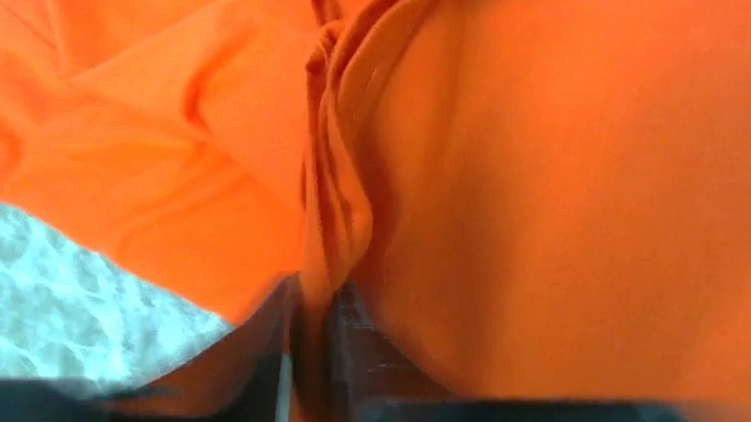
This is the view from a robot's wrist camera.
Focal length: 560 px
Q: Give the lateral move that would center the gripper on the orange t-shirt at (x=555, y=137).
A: Should be 2.7 inches right.
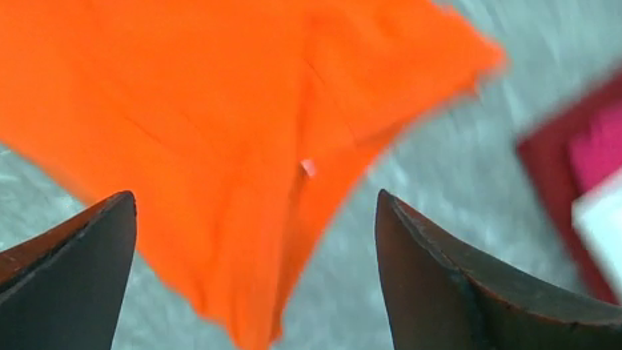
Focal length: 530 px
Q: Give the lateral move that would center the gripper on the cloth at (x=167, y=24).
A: Should be 1.9 inches left.
